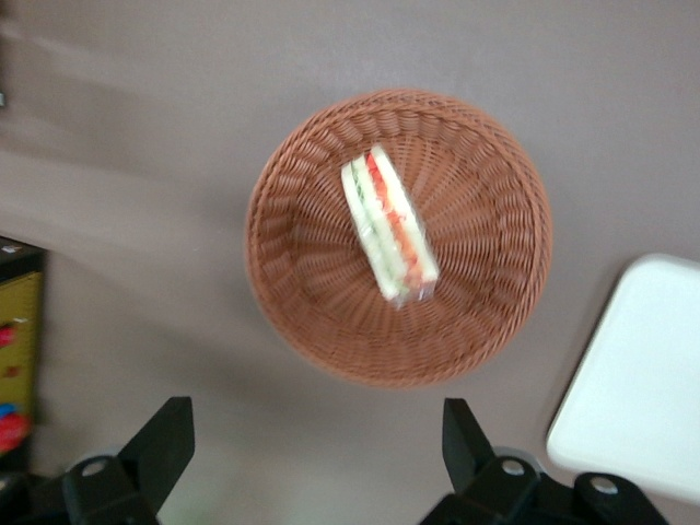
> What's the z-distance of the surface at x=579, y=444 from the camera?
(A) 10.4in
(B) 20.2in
B
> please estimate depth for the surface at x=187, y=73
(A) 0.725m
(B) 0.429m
B
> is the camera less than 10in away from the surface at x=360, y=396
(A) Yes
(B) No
B
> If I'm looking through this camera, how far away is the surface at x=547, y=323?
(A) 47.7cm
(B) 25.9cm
A
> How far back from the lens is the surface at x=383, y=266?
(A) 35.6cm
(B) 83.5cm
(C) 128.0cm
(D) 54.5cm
A
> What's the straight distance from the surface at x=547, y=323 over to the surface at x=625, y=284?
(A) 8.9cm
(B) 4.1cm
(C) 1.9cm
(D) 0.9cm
A
